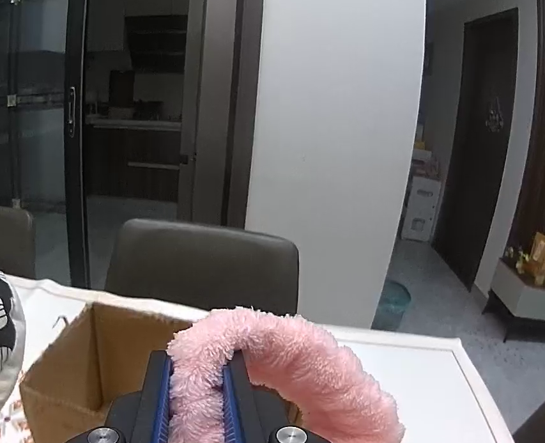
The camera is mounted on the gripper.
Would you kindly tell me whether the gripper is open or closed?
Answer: The gripper looks partly open, with its two fingers apart.
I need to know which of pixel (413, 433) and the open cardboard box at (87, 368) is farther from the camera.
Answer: pixel (413, 433)
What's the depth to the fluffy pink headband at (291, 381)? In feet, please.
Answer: 0.4
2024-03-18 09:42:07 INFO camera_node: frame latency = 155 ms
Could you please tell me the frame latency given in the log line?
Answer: The frame latency in the log line is 155 ms.
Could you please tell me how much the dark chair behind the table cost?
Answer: Sorry, the photo can't show its price.
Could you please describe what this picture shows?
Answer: A gripper is at a white table with a fluffy pink item and an open cardboard box, with dark chairs, a glass door and a hallway in the background.
